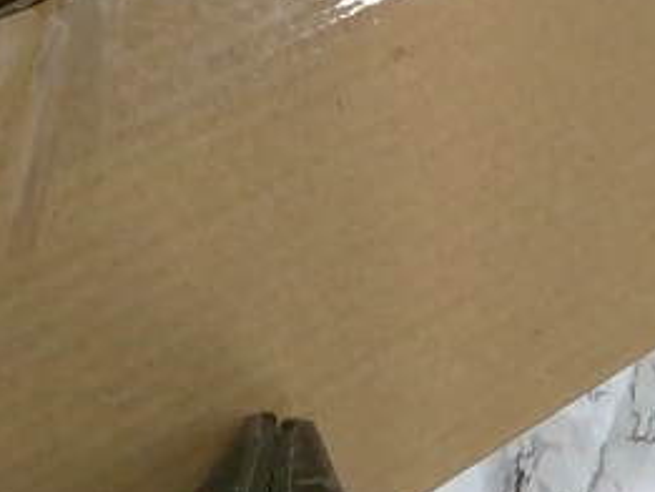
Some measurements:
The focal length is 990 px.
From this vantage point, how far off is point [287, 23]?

14.3 cm

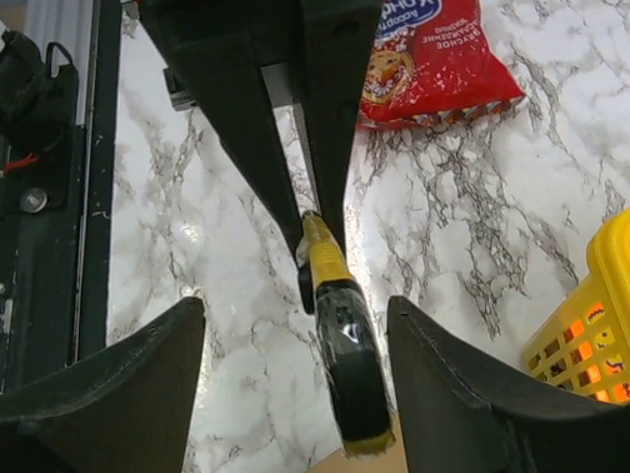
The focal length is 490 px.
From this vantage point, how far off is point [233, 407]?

45.5 cm

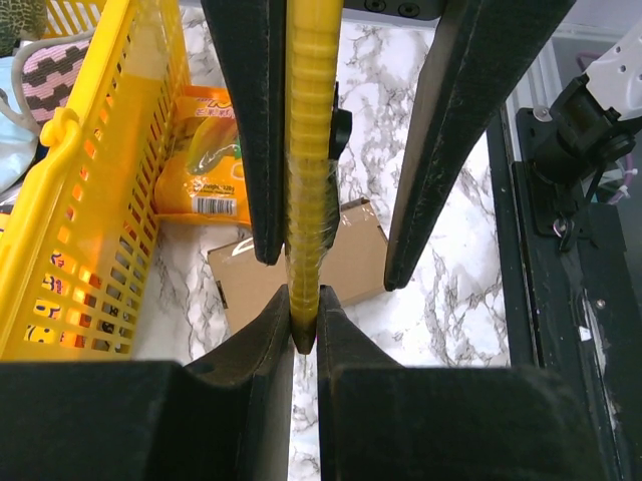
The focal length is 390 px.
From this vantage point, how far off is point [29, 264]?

19.6 cm

